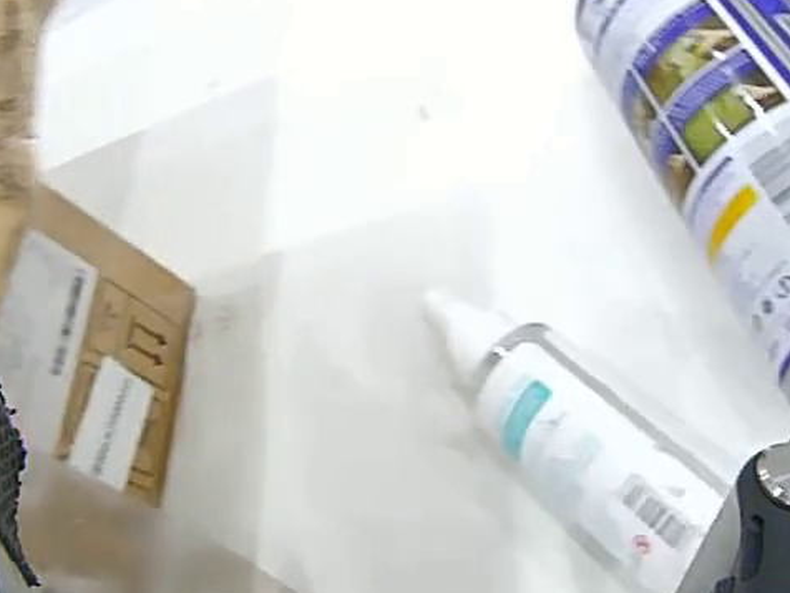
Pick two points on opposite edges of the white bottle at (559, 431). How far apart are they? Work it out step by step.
True size ≈ 3.7 cm
Edges: (522, 481), (599, 379)
Size in the image = √((599 - 522)² + (481 - 379)²) = 128 px
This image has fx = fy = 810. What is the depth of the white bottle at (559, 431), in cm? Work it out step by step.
Depth = focal length · true size / size in the image = 810 · 3.7 / 128 = 23.4 cm
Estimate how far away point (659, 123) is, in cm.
23.8
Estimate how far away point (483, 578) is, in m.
0.251
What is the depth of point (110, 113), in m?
0.503
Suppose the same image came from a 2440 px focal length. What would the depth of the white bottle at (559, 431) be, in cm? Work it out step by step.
Depth = focal length · true size / size in the image = 2440 · 3.7 / 128 = 70.5 cm
